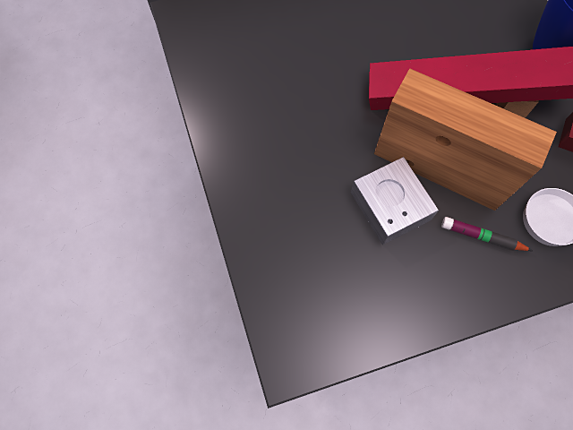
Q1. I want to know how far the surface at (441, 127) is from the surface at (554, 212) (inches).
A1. around 7.6 inches

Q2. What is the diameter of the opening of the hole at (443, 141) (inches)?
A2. around 0.6 inches

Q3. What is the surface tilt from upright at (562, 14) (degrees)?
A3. around 4 degrees

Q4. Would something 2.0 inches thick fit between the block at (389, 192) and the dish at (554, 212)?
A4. yep

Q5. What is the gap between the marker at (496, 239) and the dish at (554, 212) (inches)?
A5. around 0.6 inches

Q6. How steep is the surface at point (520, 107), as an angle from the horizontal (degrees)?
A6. around 90 degrees

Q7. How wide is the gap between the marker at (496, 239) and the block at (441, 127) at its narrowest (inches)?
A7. around 1.1 inches

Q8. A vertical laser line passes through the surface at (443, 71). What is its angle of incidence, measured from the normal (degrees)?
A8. around 13 degrees

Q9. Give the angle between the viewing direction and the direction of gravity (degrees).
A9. around 20 degrees

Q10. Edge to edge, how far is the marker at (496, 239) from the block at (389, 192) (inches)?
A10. around 0.5 inches

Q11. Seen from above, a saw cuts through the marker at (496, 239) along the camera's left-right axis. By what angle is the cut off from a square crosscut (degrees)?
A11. around 69 degrees

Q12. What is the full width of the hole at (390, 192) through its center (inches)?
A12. around 1.3 inches

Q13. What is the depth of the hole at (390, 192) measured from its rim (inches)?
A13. around 0.2 inches

